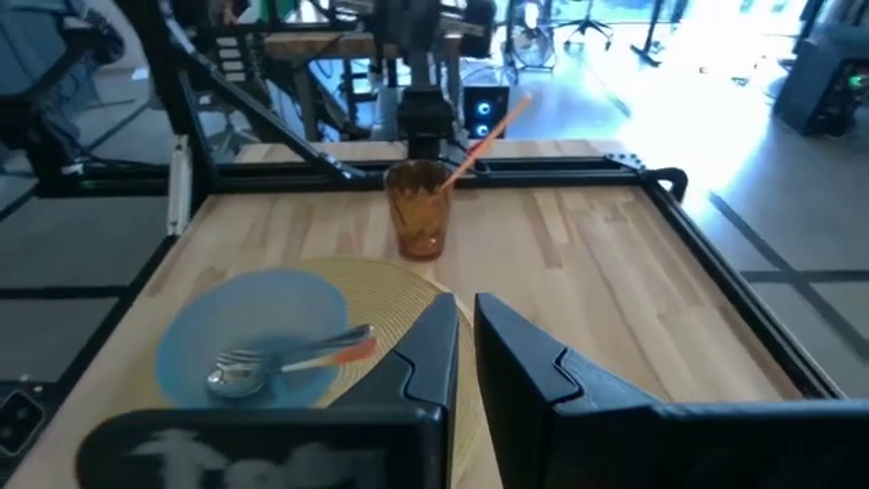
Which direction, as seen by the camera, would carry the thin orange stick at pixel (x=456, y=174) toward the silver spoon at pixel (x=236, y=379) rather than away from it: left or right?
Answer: Left
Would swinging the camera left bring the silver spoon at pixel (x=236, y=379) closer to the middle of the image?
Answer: Yes
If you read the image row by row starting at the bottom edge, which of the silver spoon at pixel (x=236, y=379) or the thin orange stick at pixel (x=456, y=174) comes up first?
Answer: The silver spoon
